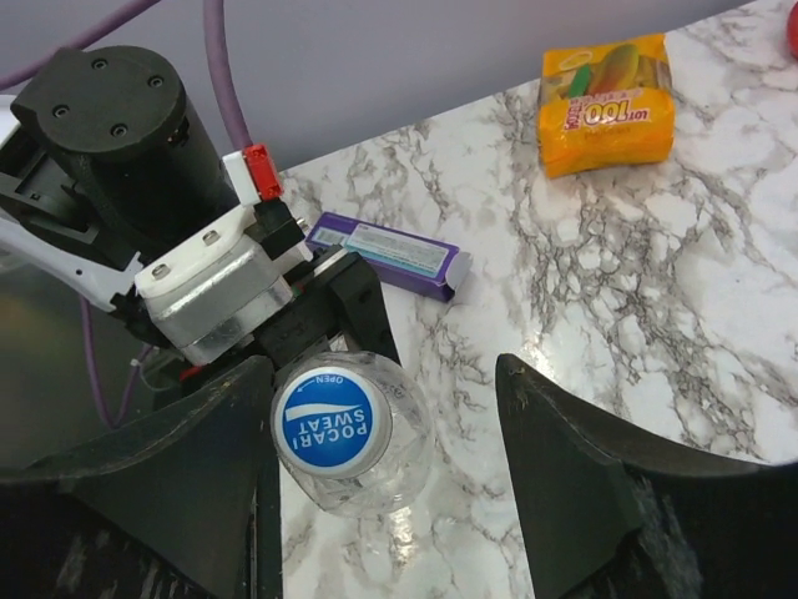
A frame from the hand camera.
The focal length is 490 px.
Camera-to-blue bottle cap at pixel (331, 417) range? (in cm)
12.9 cm
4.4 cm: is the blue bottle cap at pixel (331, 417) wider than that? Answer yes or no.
no
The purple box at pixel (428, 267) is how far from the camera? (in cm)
51.0 cm
